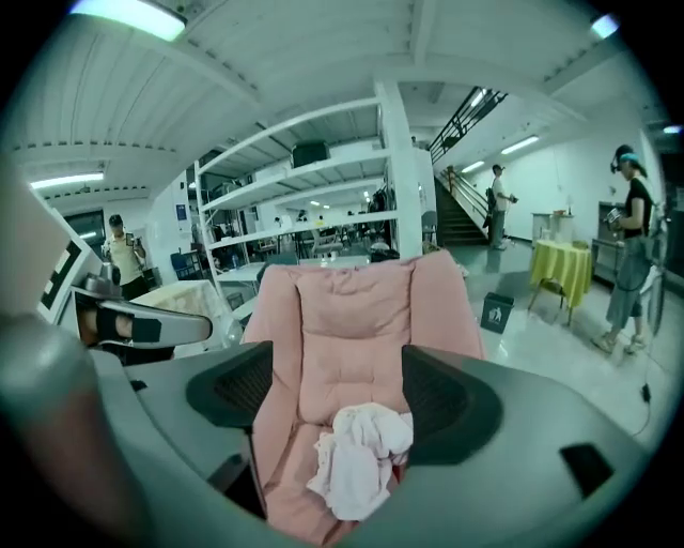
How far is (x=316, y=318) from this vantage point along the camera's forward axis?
0.484m

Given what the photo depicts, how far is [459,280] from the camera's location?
36.0 cm

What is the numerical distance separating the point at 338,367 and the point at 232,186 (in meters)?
1.813

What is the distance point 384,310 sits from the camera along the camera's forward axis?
448 millimetres

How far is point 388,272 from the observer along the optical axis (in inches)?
18.64

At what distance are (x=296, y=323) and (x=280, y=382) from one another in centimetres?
18.6

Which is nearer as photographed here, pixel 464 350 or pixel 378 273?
pixel 464 350

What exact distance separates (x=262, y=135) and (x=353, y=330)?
151.6cm

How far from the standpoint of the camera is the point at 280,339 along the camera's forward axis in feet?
1.448

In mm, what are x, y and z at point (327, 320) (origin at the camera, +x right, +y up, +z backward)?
(-42, -155, -476)

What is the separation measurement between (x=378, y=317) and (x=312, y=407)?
34.0 centimetres

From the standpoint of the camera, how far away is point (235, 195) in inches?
47.10

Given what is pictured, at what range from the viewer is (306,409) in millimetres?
390

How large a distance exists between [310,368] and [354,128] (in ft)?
5.605

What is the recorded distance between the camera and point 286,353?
0.439 metres

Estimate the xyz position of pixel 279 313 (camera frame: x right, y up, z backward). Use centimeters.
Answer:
(-19.0, -13.3, -46.8)

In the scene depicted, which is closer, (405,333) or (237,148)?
(405,333)

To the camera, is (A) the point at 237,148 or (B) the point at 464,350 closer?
(B) the point at 464,350

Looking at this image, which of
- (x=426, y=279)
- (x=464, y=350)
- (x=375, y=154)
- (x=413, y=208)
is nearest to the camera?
(x=464, y=350)

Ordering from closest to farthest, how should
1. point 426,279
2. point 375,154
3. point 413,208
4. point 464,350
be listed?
1. point 464,350
2. point 426,279
3. point 375,154
4. point 413,208

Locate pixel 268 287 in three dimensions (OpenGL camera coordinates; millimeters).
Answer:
(-236, -58, -497)

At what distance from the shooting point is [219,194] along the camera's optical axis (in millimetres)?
1341

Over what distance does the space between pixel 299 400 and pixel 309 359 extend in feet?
0.457
